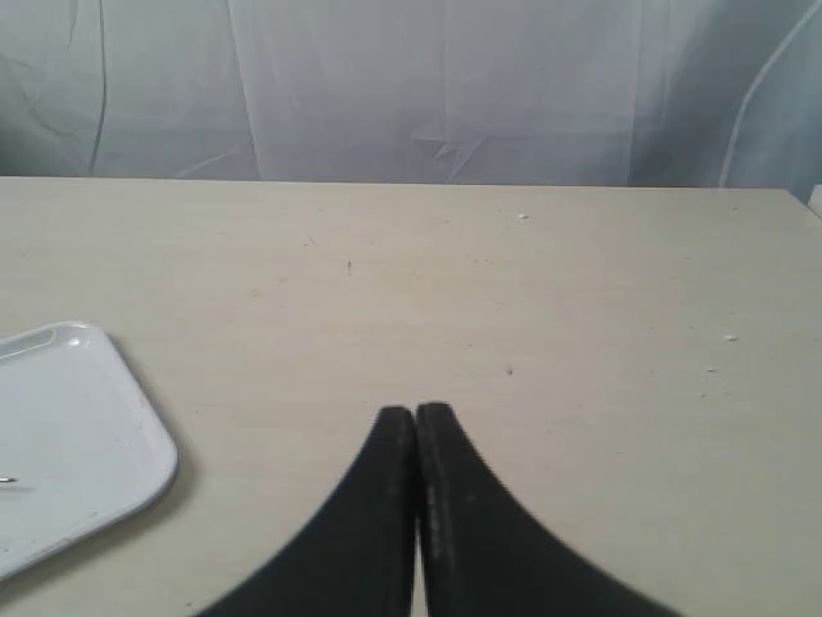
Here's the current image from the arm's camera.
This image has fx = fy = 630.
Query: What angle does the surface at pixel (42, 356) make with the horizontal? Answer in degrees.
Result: 1
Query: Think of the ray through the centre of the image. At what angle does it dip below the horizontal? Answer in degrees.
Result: 33
